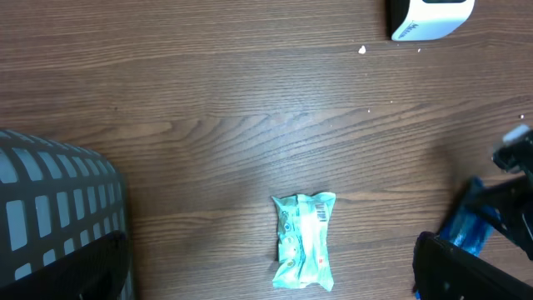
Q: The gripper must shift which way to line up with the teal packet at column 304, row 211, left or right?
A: right
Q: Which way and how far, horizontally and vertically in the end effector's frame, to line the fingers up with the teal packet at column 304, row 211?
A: 1.9 in to the right and 6.1 in down.
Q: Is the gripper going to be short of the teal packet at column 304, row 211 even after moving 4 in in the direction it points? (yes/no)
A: Yes.
